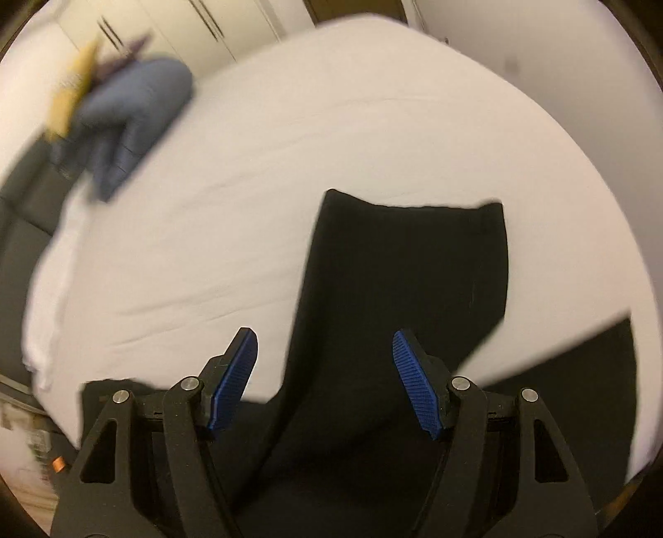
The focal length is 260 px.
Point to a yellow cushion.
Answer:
[70, 95]

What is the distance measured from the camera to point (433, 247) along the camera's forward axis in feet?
0.833

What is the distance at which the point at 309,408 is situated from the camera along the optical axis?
0.237 m

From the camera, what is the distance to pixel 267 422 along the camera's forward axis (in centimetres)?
23.7

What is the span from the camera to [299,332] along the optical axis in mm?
264

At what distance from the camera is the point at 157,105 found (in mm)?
582

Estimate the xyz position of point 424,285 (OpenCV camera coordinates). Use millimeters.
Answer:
(95, 16, 244)

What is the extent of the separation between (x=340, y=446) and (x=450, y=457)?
0.209 metres

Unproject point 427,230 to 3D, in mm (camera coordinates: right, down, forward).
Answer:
(106, -43, 261)

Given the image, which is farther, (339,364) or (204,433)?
(339,364)

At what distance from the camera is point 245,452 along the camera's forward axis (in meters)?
0.221

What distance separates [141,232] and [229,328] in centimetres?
39.5

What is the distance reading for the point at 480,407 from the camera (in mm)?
64

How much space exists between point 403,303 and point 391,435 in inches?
5.27

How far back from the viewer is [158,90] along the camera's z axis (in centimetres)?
58.8

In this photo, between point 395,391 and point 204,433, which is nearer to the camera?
point 204,433

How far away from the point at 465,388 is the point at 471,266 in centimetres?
18.8

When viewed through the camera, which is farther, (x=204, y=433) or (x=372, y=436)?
(x=372, y=436)
